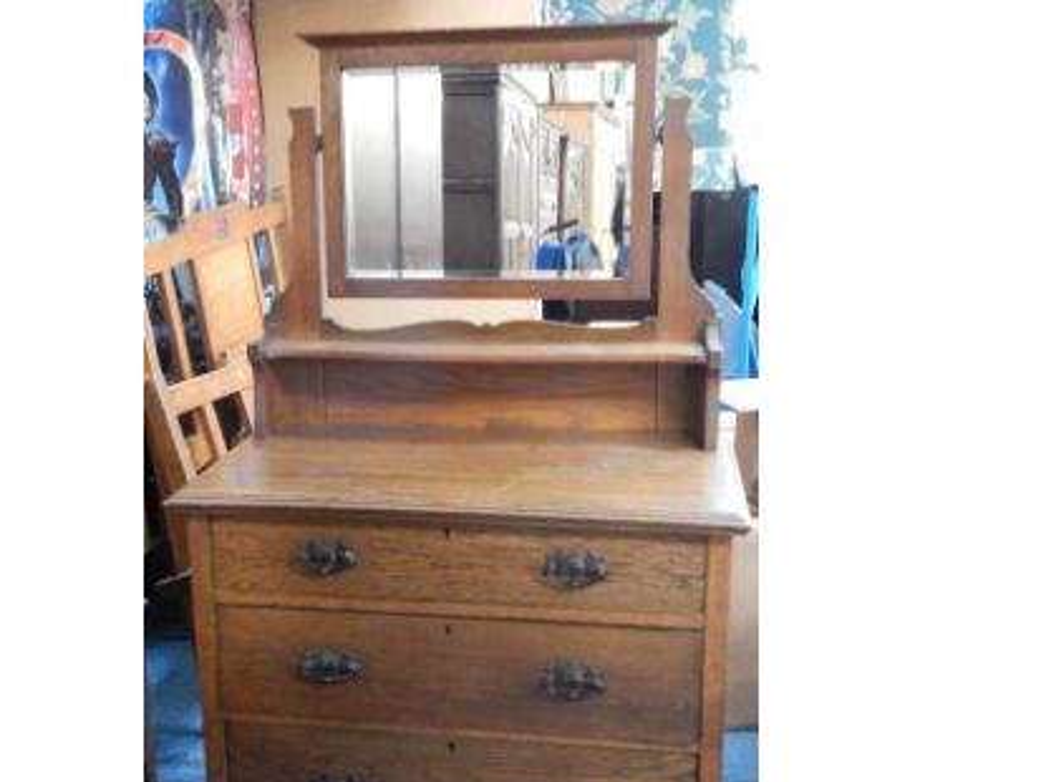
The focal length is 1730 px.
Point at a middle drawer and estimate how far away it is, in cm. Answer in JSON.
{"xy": [462, 674], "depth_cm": 295.8}
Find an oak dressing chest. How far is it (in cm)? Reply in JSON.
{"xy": [472, 563], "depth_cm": 290.0}
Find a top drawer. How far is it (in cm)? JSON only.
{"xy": [462, 566], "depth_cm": 290.5}
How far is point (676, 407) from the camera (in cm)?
321.5
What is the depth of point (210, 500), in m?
2.945
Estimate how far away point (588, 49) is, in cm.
307.1
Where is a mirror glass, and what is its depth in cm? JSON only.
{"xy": [487, 170], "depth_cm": 317.4}
